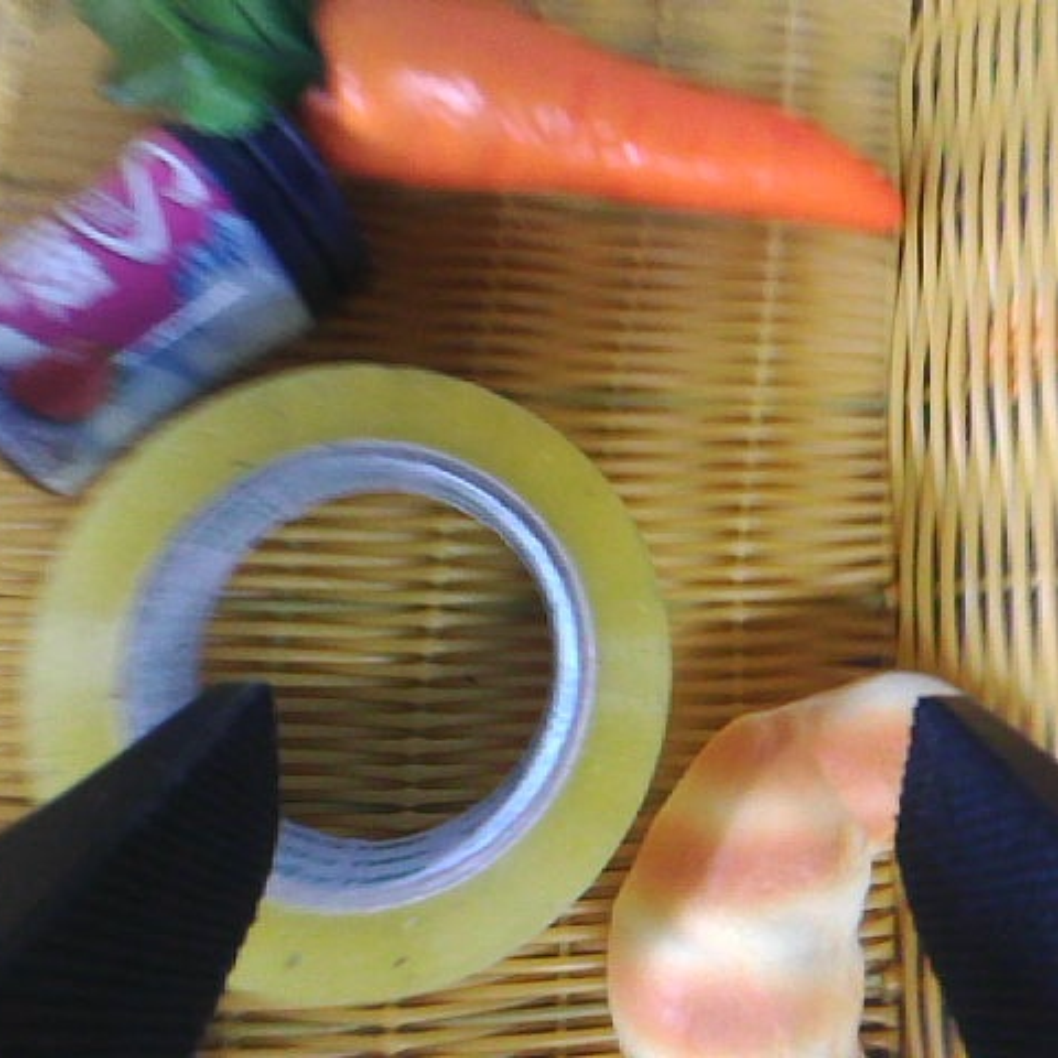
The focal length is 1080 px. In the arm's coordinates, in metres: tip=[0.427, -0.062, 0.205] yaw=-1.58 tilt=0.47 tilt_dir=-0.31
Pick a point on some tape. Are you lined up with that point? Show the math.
Tape: at (364, 920)
Spot straight below the gripper: (552, 719)
Offset right in the image ≈ -0.033 m
Offset up in the image ≈ -0.032 m
Image right, in the arm's axes = (cos(yaw), sin(yaw)) = (cos(-1.58), sin(-1.58)) = (-0.009, -1.000)
Image up, in the arm's axes = (-sin(yaw), cos(yaw)) = (1.000, -0.009)
Move = offset right · image right + offset up · image up = -0.033 · (-0.009, -1.000) + (-0.032) · (1.000, -0.009) = (-0.032, 0.033) m
Target = tip + move = (0.427, -0.062) + (-0.032, 0.033) = (0.395, -0.029) m
Length of the move = √((-0.032)² + 0.033²) = 0.046 m
Lined up (within 0.02 m)? 0.046 ≥ 0.02, so no
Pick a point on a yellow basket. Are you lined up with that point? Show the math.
Yellow basket: at (937, 450)
Spot straight below the gripper: (552, 719)
Offset right in the image ≈ 0.096 m
Offset up in the image ≈ 0.055 m
Image right, in the arm's axes = (cos(yaw), sin(yaw)) = (cos(-1.58), sin(-1.58)) = (-0.009, -1.000)
Image up, in the arm's axes = (-sin(yaw), cos(yaw)) = (1.000, -0.009)
Move = offset right · image right + offset up · image up = 0.096 · (-0.009, -1.000) + 0.055 · (1.000, -0.009) = (0.054, -0.096) m
Target = tip + move = (0.427, -0.062) + (0.054, -0.096) = (0.481, -0.158) m
Length of the move = √(0.054² + (-0.096)²) = 0.110 m
Lined up (within 0.02 m)? 0.110 ≥ 0.02, so no
